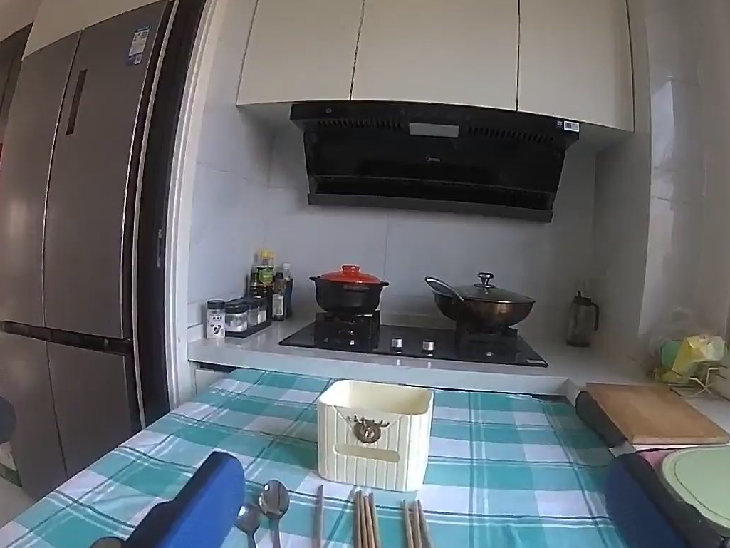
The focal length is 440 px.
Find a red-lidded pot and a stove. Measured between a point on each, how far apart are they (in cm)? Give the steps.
Red-lidded pot: at (350, 290), depth ≈ 132.4 cm
Stove: at (333, 331), depth ≈ 134.7 cm
Gap across the image ≈ 13.8 cm
Depth gap = 134.7 - 132.4 = 2.3 cm
Total distance = √(gap across the image² + depth gap²) = √(13.8² + 2.3²) = 14.0 cm
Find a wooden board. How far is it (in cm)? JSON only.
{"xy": [650, 415], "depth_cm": 75.9}
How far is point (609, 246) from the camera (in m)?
1.411
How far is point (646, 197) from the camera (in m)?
1.128
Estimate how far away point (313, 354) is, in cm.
114.7
